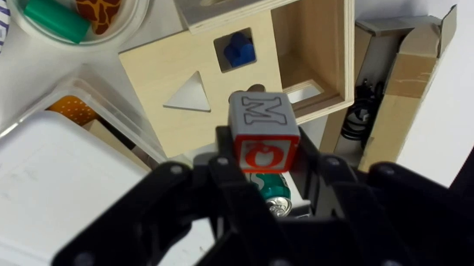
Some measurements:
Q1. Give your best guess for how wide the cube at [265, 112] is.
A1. I'd say 3.2 cm.

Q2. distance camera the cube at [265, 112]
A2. 16.0 cm from the camera.

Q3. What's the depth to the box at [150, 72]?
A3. It's about 27.2 cm away.

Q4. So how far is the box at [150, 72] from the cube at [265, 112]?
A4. roughly 13.9 cm

